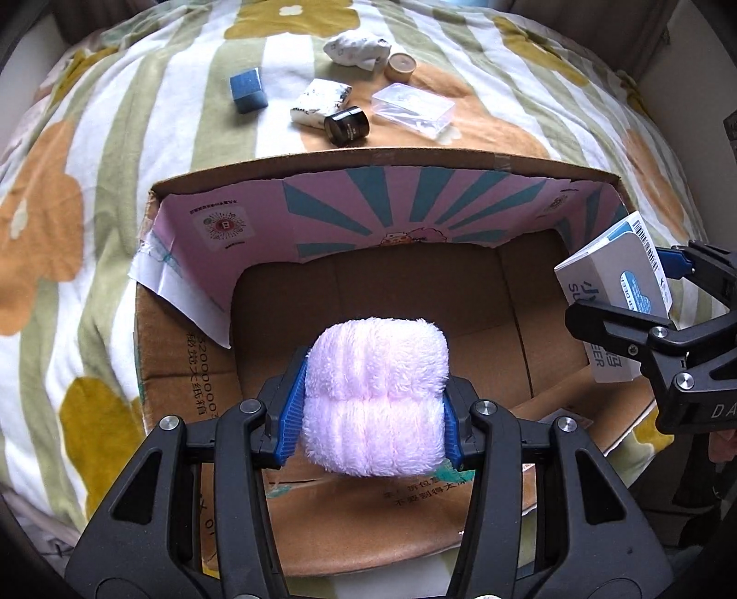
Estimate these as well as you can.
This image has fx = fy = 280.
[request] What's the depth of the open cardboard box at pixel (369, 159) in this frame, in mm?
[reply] That's 124 millimeters.
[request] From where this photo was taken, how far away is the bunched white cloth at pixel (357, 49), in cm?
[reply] It's roughly 25.7 centimeters from the lens.
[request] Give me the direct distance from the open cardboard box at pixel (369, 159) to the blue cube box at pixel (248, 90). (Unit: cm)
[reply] It comes to 23.6 centimeters.
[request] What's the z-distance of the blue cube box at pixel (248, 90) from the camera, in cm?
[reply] That's 23.8 centimeters.
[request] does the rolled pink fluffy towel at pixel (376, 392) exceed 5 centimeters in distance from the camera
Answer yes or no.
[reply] yes
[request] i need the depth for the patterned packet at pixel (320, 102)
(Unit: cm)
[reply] Estimated at 25.1 centimeters.
